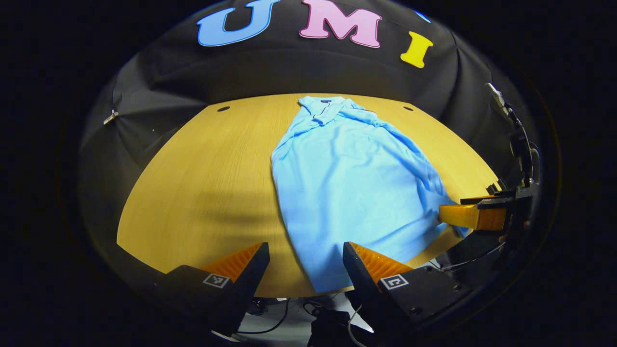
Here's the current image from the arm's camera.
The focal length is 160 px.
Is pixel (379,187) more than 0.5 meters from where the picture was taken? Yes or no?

no

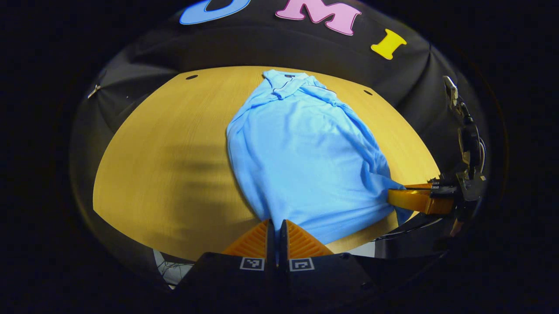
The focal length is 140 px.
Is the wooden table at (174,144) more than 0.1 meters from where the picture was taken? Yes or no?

yes

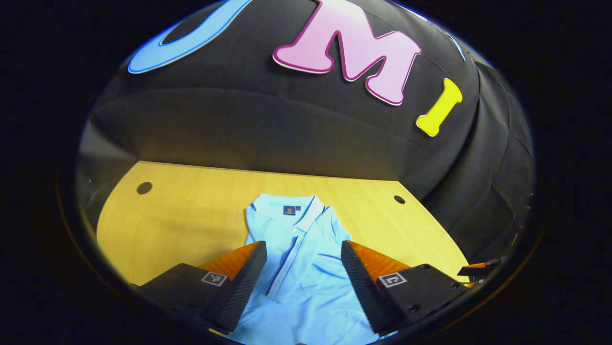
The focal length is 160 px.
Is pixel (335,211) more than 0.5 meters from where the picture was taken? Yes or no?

no

